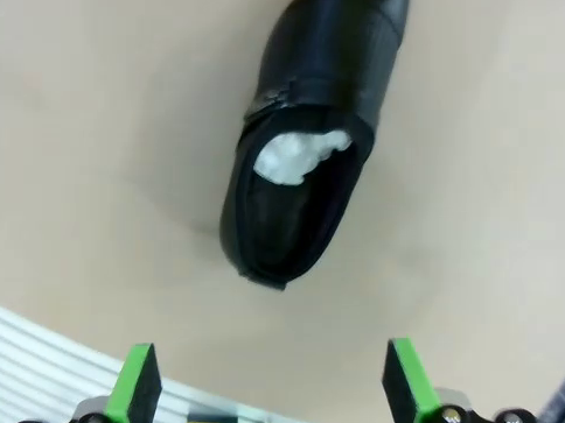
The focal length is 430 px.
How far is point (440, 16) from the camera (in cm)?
30.4
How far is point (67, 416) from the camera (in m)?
0.550
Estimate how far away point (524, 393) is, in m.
0.431
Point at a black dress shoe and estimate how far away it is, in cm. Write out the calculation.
Position in the image: (329, 55)
Edge pixels: (256, 95), (376, 127)
Size in pixels = √((376 - 256)² + (127 - 95)²) = 124 px
Physical size ≈ 7.7 cm
Depth = focal length · physical size / size in pixels = 430 · 7.7 / 124 = 26.7 cm
